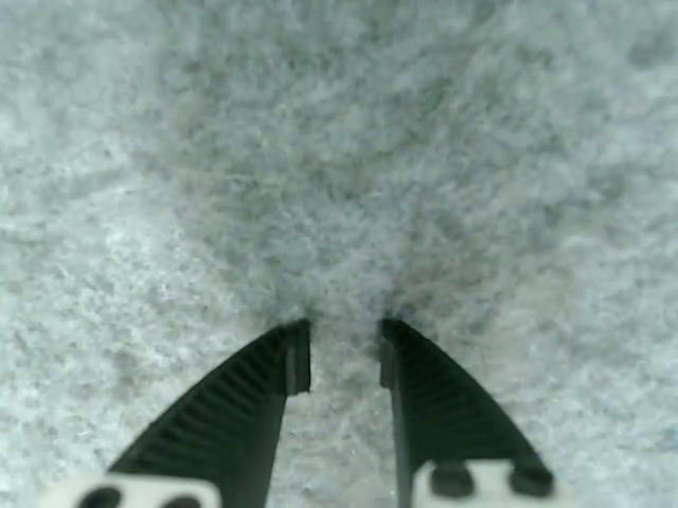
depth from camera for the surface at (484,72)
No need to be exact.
around 11 centimetres
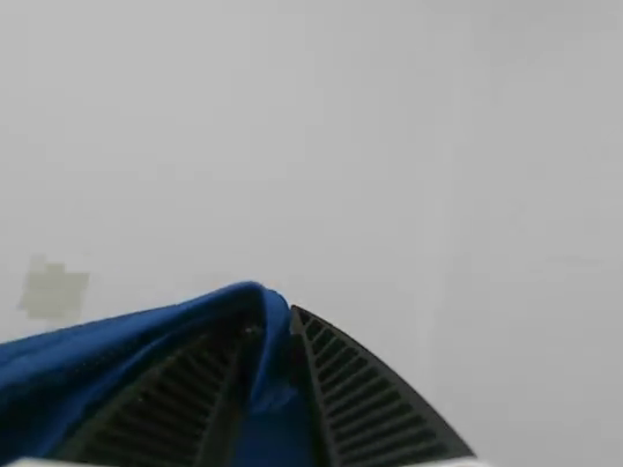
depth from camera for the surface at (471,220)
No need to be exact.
around 51 centimetres
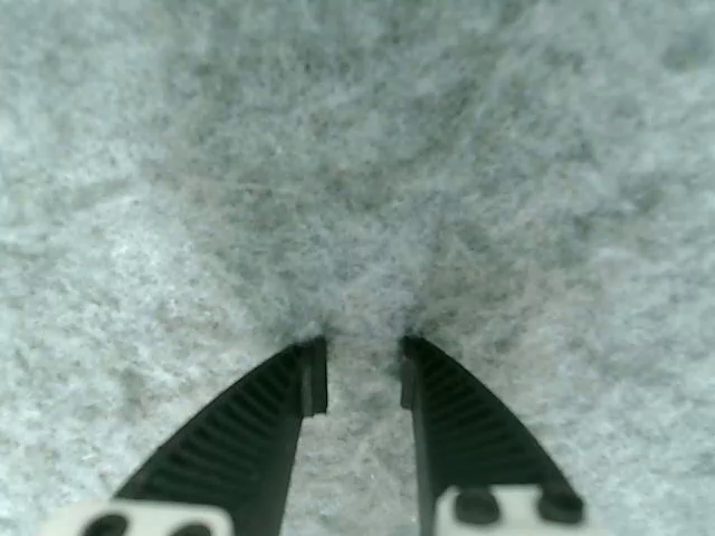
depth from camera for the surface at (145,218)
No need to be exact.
around 12 centimetres
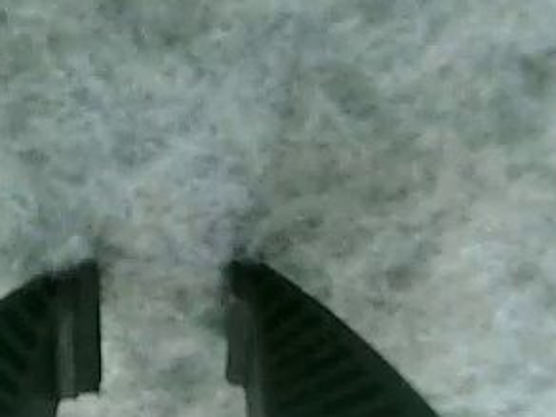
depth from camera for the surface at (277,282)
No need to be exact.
around 11 centimetres
